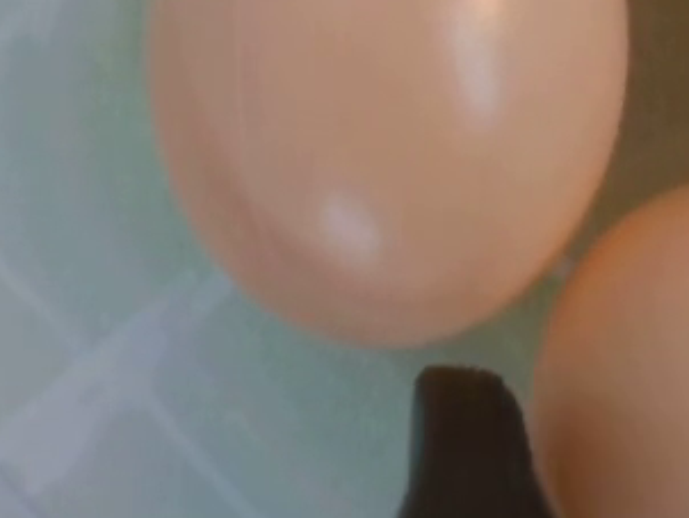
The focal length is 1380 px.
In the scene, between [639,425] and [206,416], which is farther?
[206,416]

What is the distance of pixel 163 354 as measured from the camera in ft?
0.560

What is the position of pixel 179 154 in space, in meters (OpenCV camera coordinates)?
(-0.015, -0.010, 0.127)

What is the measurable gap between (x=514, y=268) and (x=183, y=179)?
0.103 feet

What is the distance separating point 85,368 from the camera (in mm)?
173

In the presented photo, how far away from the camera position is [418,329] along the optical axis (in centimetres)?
12.8

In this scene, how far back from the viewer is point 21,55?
0.167m

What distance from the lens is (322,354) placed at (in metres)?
0.166

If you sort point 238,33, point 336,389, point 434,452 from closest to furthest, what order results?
1. point 434,452
2. point 238,33
3. point 336,389

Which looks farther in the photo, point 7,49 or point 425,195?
point 7,49

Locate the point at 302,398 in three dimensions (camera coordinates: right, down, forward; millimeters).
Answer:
(-5, 17, 168)

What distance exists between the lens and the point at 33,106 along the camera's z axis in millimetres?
168

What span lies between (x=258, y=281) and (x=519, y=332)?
1.63 inches

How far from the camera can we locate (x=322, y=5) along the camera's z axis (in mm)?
116

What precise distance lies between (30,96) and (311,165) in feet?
0.200

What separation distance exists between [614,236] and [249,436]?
6.1 centimetres

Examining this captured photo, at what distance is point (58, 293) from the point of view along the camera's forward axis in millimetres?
172

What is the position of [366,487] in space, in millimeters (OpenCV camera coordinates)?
(3, 27, 169)

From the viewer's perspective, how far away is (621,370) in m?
0.118

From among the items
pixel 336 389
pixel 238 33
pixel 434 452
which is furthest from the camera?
pixel 336 389

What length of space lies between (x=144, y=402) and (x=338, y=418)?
2.5 cm

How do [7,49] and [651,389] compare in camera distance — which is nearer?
[651,389]
